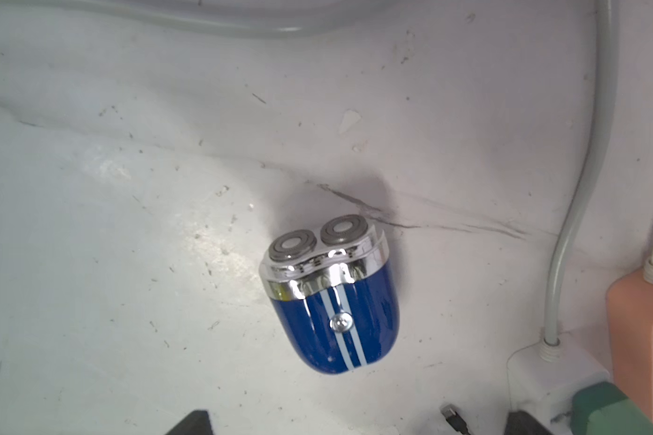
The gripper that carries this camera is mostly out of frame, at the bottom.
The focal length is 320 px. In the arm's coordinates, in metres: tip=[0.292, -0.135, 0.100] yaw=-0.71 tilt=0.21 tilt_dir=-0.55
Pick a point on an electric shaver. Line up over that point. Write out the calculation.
Electric shaver: at (334, 305)
Where the gripper would land: (341, 327)
Error right in the image ≈ -0.002 m
Error up in the image ≈ 0.011 m
Image right, in the arm's axes = (cos(yaw), sin(yaw)) = (cos(-0.71), sin(-0.71)) = (0.758, -0.652)
Image up, in the arm's axes = (-sin(yaw), cos(yaw)) = (0.652, 0.758)
Move = error right × image right + error up × image up = -0.002 × (0.758, -0.652) + 0.011 × (0.652, 0.758) = (0.006, 0.010) m
New position = tip + move = (0.292, -0.135) + (0.006, 0.010) = (0.298, -0.125) m
Distance to move = √(0.006² + 0.010²) = 0.012 m
Lined up to begin with (within 0.02 m)? 0.012 < 0.02, so yes
